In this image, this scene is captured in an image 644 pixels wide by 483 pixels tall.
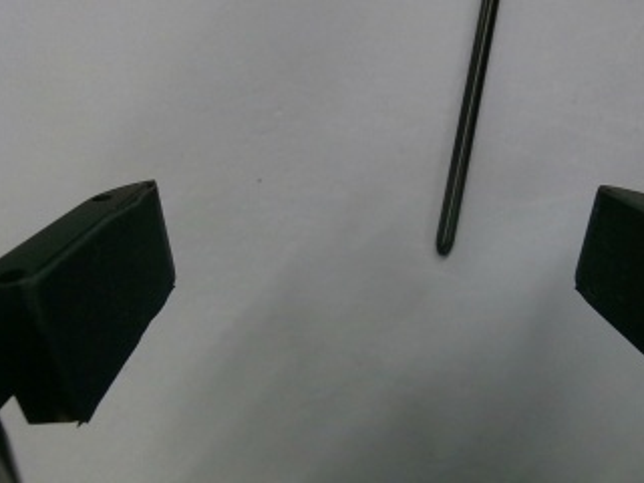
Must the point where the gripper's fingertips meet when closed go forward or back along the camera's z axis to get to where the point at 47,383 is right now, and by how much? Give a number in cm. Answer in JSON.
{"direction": "back", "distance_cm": 4.4}

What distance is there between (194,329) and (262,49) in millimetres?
102

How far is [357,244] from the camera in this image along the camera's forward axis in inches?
5.76

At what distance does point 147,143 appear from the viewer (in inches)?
6.42

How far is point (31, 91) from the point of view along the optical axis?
0.570 feet

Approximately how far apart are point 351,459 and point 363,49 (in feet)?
0.454

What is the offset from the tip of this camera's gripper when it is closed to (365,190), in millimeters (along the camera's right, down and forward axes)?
(3, -13, 40)

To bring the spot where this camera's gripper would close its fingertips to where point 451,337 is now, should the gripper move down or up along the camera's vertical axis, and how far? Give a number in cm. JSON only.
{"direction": "down", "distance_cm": 3.5}

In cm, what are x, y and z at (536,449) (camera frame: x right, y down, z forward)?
(6.7, 6.5, 13.1)

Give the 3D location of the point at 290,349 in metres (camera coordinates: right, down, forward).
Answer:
(-0.010, 0.036, 0.147)

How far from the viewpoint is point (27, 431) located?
0.160 metres

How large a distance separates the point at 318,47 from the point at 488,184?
76mm

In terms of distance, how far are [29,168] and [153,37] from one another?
68 millimetres

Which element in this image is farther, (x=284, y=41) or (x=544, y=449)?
(x=284, y=41)

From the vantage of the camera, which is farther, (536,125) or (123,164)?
(123,164)

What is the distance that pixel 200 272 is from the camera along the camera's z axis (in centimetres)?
15.5

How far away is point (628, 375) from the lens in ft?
0.419

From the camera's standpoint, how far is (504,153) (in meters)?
0.140

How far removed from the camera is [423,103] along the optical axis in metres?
0.146

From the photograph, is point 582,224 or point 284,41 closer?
point 582,224

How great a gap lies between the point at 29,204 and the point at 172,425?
9.8cm

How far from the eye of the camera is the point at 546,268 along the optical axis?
135 millimetres

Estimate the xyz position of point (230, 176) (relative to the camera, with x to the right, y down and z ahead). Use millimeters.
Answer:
(-32, -23, 156)

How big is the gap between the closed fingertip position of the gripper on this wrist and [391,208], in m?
0.040
